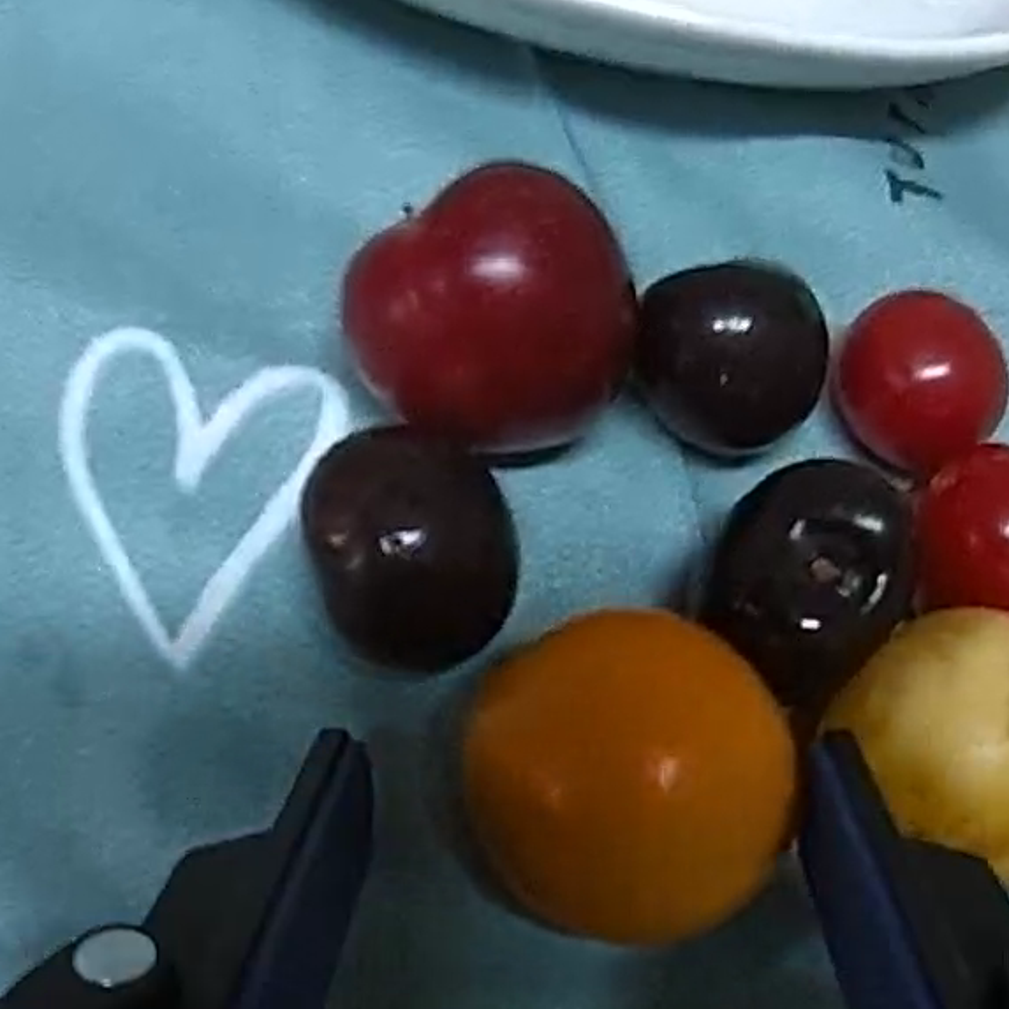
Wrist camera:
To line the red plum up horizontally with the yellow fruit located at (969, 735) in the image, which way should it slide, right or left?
Right.
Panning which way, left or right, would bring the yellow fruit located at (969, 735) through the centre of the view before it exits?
Right.
